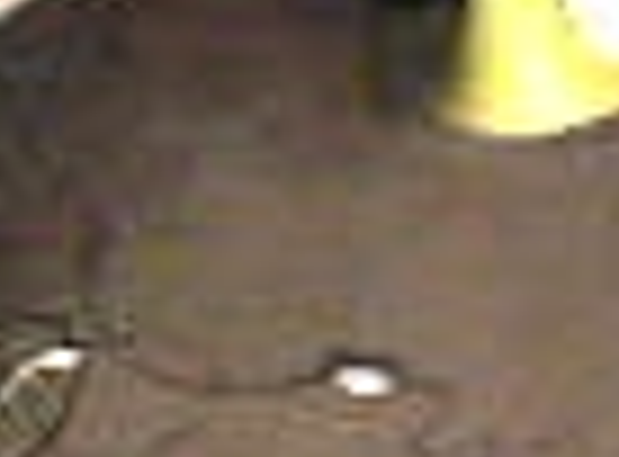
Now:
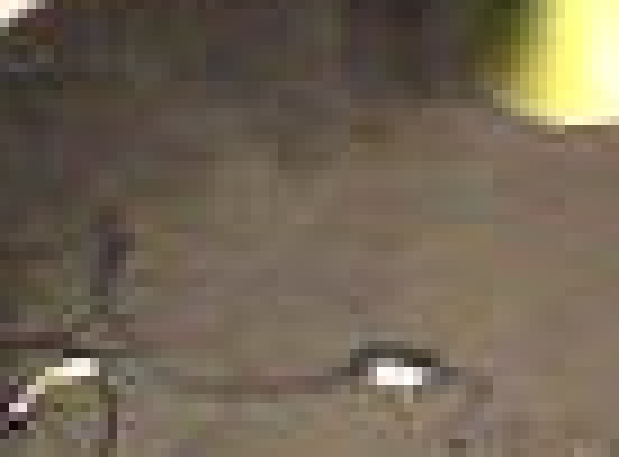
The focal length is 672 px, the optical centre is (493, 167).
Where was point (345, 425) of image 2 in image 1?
[317, 430]
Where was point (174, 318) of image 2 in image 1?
[152, 315]
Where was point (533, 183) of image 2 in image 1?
[501, 204]
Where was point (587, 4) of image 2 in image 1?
[514, 28]
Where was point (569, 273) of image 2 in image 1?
[534, 290]
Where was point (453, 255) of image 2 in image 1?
[419, 267]
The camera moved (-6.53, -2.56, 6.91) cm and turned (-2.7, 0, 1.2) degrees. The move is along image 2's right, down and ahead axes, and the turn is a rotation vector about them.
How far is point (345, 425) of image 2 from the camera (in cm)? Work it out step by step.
In image 1: (317, 430)
Lens distortion: too large to triangulate
Depth by eye ≈ 128.7 cm
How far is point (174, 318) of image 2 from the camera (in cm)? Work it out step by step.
In image 1: (152, 315)
Lens distortion: too large to triangulate
Depth by eye ≈ 100.1 cm
